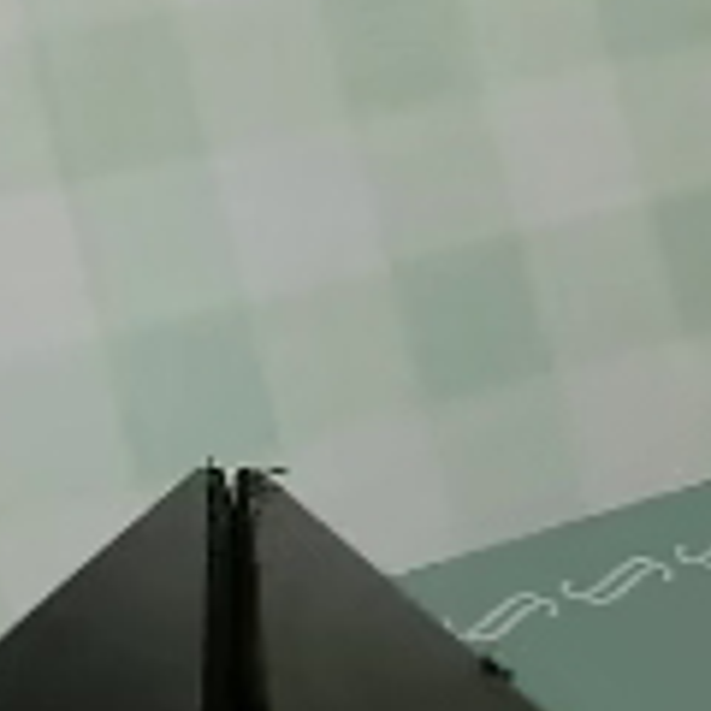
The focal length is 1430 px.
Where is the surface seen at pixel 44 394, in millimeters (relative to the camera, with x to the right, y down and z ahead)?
(-77, 10, 347)

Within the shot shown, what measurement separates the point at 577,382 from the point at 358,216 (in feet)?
0.246

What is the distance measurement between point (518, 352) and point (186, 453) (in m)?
0.094

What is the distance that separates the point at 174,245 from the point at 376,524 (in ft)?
0.290

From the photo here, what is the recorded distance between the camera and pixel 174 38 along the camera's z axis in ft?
1.186

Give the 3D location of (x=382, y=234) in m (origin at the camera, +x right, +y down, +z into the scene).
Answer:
(0.007, -0.032, 0.375)

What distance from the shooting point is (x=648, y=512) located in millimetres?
393

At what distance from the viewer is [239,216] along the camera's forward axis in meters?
0.364

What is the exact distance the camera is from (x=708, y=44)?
1.336ft

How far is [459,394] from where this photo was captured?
0.379m

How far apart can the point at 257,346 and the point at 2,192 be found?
7.5 centimetres

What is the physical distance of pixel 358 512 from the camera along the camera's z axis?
369mm

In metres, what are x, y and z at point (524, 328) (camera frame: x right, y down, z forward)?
(0.045, -0.007, 0.386)

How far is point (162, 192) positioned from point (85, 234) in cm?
2.2

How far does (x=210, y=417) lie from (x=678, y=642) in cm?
14.2

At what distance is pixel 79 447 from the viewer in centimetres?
34.9

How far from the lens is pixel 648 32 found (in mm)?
402

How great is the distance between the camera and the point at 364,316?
37.3 centimetres
